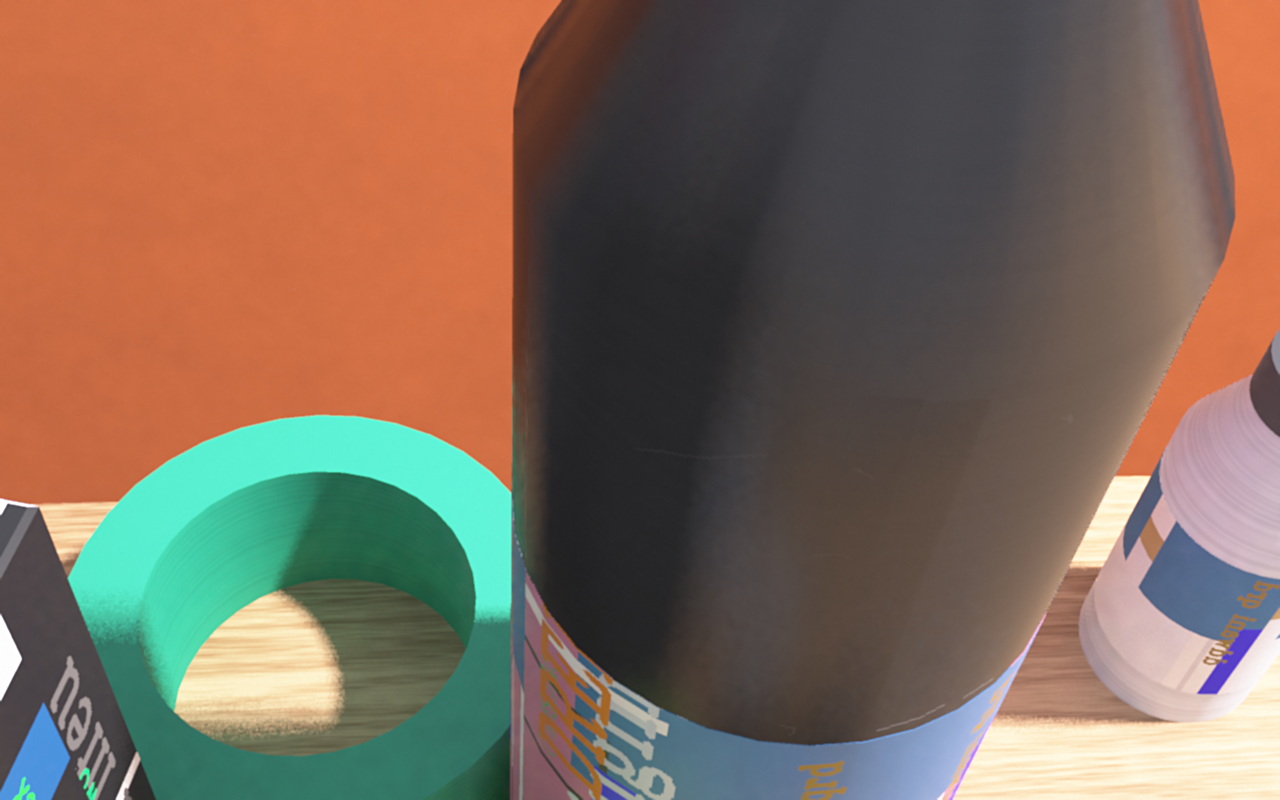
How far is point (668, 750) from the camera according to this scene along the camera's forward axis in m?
0.230

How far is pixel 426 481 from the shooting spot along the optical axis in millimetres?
377

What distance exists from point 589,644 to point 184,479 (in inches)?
7.15

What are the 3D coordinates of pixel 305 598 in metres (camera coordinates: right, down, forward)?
(-0.089, 0.053, 0.409)

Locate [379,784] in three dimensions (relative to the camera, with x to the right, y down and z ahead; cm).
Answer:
(-5.5, 8.1, 32.6)

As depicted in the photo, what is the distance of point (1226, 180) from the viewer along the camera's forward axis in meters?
0.178

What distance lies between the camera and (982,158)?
15.1cm

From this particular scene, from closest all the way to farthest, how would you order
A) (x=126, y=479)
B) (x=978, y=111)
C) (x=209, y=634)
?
(x=978, y=111) → (x=209, y=634) → (x=126, y=479)

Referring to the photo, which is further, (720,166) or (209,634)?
(209,634)

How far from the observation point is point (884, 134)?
150 mm

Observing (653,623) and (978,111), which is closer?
(978,111)

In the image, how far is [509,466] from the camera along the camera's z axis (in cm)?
89.4

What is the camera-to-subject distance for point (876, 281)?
15.6cm

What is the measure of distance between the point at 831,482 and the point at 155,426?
0.727m

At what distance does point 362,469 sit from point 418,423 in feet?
1.582

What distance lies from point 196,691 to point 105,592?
5.0cm

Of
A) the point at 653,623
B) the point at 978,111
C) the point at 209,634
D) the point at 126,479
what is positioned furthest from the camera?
the point at 126,479

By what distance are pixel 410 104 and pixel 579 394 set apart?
1.718 feet

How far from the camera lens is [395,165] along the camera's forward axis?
2.333 feet

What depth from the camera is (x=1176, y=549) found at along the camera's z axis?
363mm

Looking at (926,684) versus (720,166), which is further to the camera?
(926,684)

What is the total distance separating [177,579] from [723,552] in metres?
0.222

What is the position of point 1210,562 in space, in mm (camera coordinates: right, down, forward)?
(132, 37, 356)
